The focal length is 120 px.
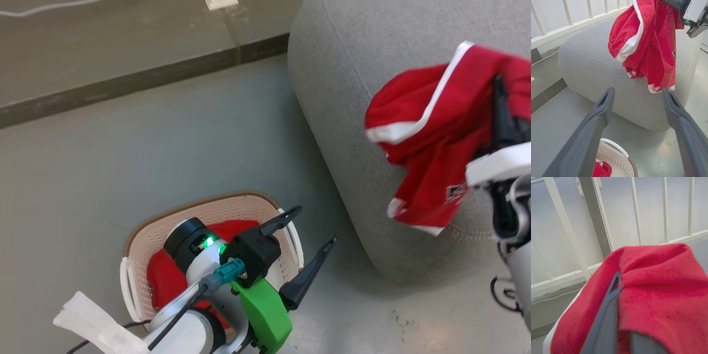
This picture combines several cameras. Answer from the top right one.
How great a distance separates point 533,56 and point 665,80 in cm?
92.1

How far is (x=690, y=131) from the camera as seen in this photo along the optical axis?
0.062m

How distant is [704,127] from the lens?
571 millimetres

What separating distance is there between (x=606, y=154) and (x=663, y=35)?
449 mm

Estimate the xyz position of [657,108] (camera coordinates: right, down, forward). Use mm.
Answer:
(121, 64, 370)

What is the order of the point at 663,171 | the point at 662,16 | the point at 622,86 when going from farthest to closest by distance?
the point at 663,171 → the point at 622,86 → the point at 662,16

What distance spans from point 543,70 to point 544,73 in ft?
0.092

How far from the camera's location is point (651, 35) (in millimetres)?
229

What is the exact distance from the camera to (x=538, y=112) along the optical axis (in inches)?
25.53

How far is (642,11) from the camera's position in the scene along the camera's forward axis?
212 millimetres

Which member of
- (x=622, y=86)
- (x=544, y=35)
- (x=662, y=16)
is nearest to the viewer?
(x=662, y=16)

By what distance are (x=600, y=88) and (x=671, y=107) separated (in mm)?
388

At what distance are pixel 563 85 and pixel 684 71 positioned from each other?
660 mm

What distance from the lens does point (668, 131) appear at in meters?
0.570

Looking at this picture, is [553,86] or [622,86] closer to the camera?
[622,86]

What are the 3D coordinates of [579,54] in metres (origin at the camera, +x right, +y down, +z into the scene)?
(-0.145, -0.125, 0.453)

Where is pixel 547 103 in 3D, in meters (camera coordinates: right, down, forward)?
(-0.385, 0.081, 0.686)

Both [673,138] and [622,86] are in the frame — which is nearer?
[622,86]

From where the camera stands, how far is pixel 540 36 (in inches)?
26.92

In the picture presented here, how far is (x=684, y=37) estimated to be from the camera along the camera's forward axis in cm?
50.9

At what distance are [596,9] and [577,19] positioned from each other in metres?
0.173

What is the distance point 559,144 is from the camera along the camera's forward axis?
54.0 cm
